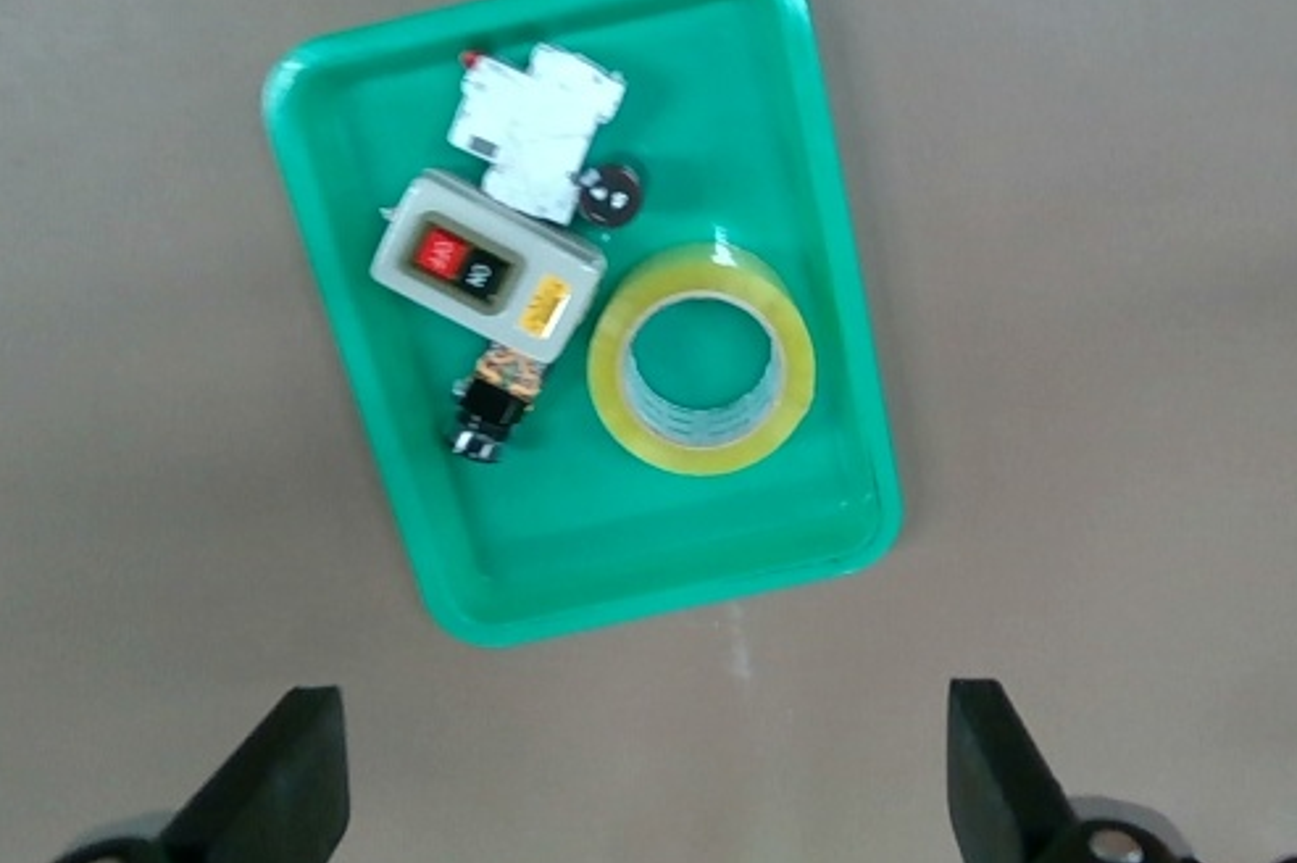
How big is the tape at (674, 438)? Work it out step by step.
Actual span ≈ 11.7 cm
Opposite edges: (702, 246), (702, 474)
Span in the image = 474 − 246 = 228 px
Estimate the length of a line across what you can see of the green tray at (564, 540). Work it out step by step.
Actual span ≈ 26.3 cm
Opposite edges: (344, 357), (852, 244)
Span in the image = √((852 − 344)² + (357 − 244)²) = 520 px
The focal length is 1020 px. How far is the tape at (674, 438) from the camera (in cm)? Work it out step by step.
Depth = focal length × actual span ÷ span in the image = 1020 × 11.7 ÷ 228 = 52.3 cm
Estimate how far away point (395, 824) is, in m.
0.631
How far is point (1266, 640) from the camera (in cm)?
61.1
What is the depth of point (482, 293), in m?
0.485
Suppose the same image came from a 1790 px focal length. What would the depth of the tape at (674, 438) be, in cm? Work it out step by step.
Depth = focal length × actual span ÷ span in the image = 1790 × 11.7 ÷ 228 = 91.9 cm
